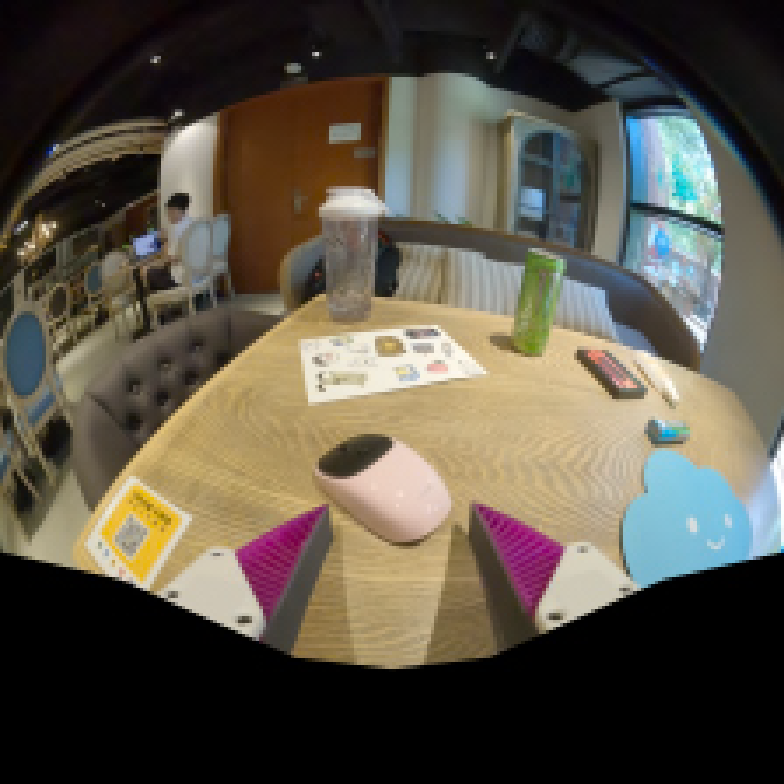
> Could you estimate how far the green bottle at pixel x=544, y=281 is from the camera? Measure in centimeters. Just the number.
36.0
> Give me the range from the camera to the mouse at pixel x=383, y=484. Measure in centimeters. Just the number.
19.7
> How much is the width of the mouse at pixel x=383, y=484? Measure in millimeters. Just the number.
62
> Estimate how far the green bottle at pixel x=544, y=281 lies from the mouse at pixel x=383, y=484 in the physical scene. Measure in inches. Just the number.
13.4
